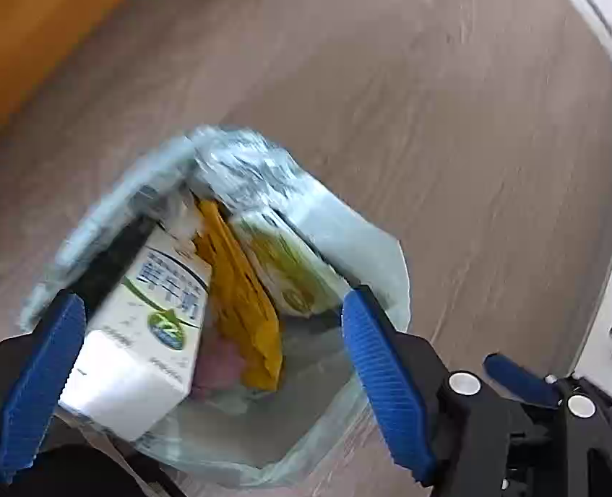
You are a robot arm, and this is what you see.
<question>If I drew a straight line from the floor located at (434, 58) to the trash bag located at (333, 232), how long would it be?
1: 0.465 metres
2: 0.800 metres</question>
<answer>1</answer>
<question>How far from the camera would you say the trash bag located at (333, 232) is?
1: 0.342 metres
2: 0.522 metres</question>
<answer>1</answer>
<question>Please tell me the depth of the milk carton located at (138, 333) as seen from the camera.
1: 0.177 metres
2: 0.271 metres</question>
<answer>2</answer>
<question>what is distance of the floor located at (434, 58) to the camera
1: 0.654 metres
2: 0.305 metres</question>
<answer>1</answer>
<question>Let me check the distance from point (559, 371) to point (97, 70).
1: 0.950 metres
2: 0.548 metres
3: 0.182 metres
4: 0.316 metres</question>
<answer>1</answer>
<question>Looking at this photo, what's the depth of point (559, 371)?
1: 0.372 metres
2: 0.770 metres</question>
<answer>2</answer>
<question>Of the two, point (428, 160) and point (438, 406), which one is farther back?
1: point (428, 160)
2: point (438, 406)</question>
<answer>1</answer>
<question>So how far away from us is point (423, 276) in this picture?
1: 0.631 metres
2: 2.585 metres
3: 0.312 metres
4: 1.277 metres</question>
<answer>1</answer>
